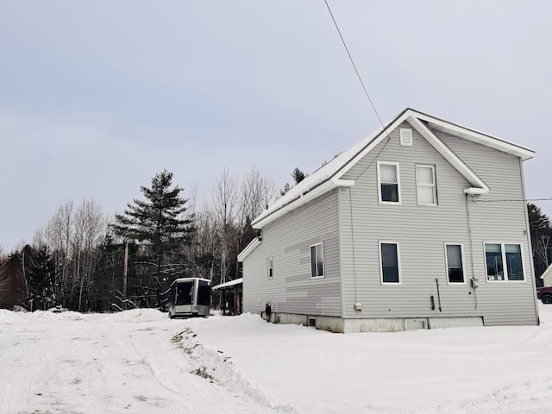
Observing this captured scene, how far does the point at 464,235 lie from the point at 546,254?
53317 mm

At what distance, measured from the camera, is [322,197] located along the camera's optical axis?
51.4 feet

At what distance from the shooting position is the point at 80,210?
55.0 metres

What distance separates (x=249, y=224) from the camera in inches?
1724

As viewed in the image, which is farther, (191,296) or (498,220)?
(191,296)

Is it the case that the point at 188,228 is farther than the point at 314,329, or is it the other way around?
the point at 188,228

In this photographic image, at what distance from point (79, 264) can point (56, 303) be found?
623cm

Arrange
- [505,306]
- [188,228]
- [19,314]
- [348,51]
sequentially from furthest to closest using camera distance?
[188,228] > [19,314] > [505,306] > [348,51]

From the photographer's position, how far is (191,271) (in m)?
43.2

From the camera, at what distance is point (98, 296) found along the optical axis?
4859 centimetres

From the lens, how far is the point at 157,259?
4494cm

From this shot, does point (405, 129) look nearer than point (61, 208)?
Yes

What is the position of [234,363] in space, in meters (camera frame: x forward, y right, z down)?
(9.13, -0.85, 3.19)

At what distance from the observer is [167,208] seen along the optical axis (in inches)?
1763

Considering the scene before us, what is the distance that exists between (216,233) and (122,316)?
14208mm

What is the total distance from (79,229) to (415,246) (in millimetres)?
48901

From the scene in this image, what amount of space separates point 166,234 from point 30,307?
16188 millimetres

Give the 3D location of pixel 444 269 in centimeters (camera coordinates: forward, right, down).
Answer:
(1479, 557, 206)

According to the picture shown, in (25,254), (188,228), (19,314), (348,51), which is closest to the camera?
(348,51)

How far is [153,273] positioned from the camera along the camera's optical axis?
43031 millimetres

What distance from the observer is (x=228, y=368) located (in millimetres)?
8797

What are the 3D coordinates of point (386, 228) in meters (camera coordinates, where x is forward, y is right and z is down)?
(14.63, 3.62, 0.72)

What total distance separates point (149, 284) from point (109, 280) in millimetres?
6145
